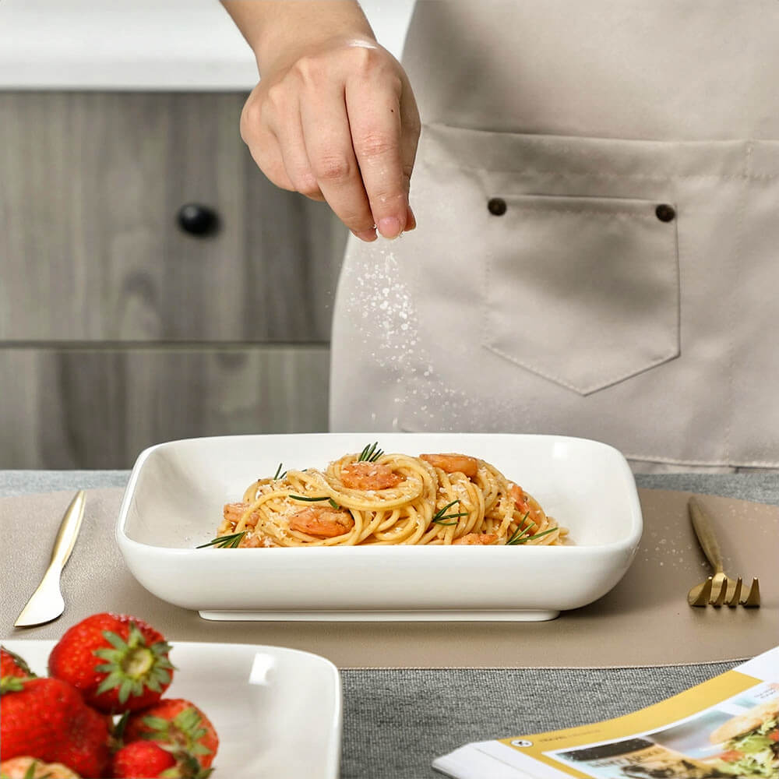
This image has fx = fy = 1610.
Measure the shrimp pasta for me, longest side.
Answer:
17.6 centimetres
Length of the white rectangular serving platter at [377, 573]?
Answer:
24.6 centimetres
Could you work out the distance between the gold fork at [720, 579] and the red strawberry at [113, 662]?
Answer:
33.4 centimetres
